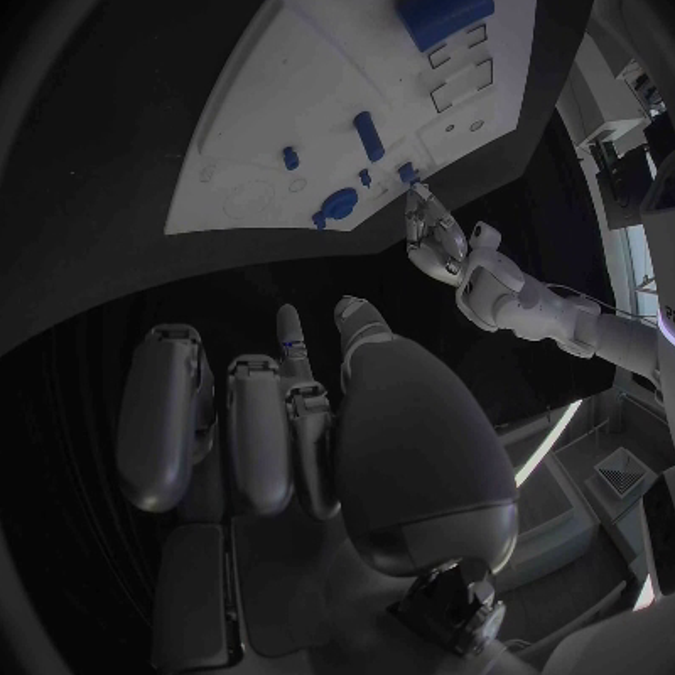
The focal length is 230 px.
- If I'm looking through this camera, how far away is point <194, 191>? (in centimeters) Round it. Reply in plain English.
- Measured from the camera, point <194, 191> is 18 cm away.
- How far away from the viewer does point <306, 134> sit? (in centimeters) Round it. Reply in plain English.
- Point <306, 134> has a depth from the camera of 17 cm.
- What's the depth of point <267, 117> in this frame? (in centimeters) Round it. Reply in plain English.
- Point <267, 117> lies at roughly 14 cm from the camera.
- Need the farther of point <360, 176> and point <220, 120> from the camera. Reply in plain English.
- From the camera's viewpoint, the farther of point <360, 176> and point <220, 120> is point <360, 176>.
